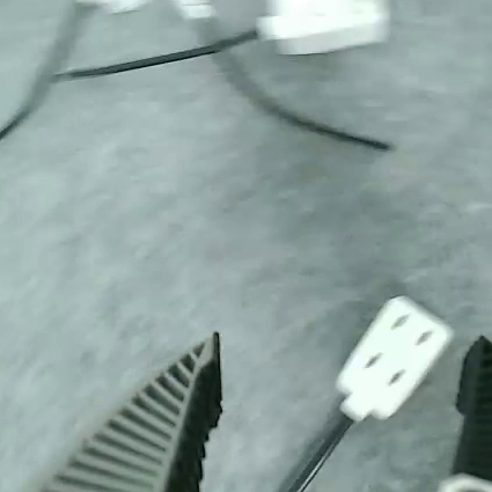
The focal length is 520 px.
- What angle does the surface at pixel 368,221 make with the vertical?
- around 90 deg
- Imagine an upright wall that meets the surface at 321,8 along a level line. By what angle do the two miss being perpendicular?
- around 9 deg
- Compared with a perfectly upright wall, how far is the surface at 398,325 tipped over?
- around 71 deg
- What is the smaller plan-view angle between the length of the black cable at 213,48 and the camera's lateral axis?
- around 7 deg
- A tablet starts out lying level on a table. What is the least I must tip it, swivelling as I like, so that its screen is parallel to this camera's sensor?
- around 21 deg
